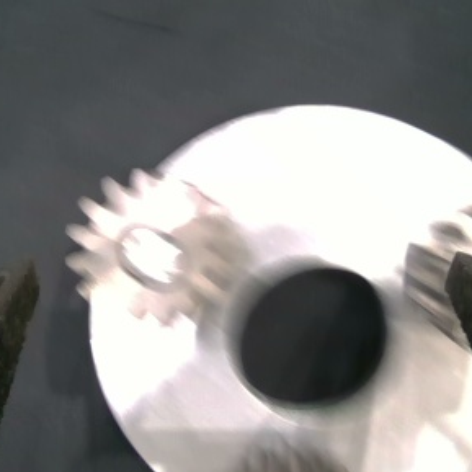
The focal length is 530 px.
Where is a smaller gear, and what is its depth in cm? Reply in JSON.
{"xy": [162, 250], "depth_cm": 14.8}
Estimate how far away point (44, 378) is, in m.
0.19
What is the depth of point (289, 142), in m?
0.15
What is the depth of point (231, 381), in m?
0.17
